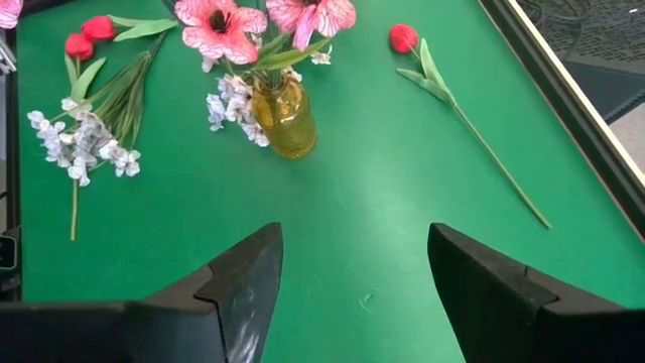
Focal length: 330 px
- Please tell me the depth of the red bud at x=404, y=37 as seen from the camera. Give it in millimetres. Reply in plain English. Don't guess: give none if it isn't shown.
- Roughly 451 mm from the viewpoint.
